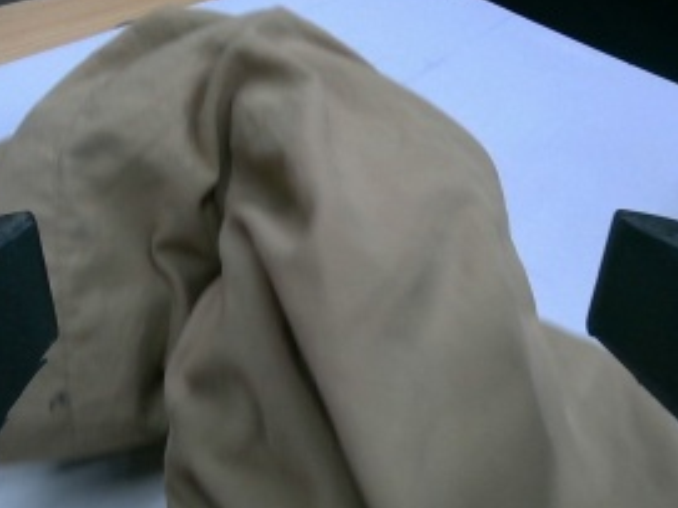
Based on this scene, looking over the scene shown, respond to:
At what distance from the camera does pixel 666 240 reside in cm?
7.8

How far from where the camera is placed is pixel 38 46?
308 millimetres

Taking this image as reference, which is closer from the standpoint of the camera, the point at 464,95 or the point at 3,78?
the point at 3,78

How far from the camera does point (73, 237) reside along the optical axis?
137 mm

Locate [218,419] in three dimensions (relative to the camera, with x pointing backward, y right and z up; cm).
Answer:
(-11.0, -2.5, -3.4)

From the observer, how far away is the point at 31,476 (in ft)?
0.484

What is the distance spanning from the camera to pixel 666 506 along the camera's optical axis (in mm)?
186

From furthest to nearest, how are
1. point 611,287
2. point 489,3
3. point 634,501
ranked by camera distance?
point 489,3
point 634,501
point 611,287

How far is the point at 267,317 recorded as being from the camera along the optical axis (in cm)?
10.8

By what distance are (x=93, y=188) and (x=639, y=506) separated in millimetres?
198

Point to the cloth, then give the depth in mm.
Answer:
[315,305], 99 mm

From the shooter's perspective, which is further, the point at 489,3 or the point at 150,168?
the point at 489,3

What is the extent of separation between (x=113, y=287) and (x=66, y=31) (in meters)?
0.265

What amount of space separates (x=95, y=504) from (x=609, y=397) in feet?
0.592

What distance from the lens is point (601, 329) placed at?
0.089 m

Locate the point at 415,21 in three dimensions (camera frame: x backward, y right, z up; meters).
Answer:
(-0.417, 0.056, 0.175)

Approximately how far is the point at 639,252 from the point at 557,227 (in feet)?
0.687

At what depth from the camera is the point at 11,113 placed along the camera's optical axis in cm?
25.1
